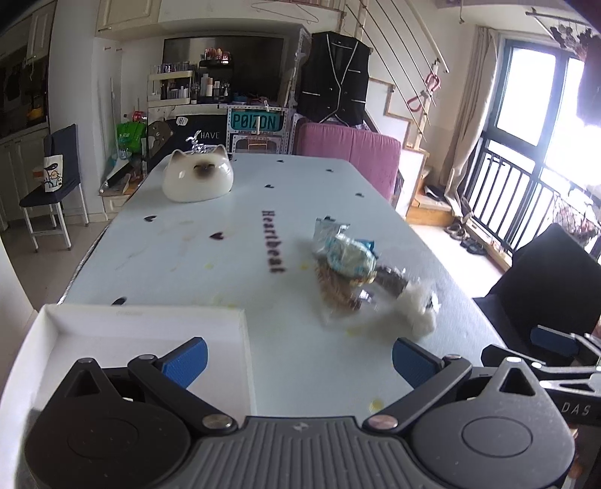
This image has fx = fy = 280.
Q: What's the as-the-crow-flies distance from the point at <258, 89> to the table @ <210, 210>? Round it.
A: They're about 1.8 m apart.
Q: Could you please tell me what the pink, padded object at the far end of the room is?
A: It looks like the back of a pink upholstered chair.
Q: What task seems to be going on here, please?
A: Possibly clearing items off a table
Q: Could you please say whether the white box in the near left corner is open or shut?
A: Open at the top
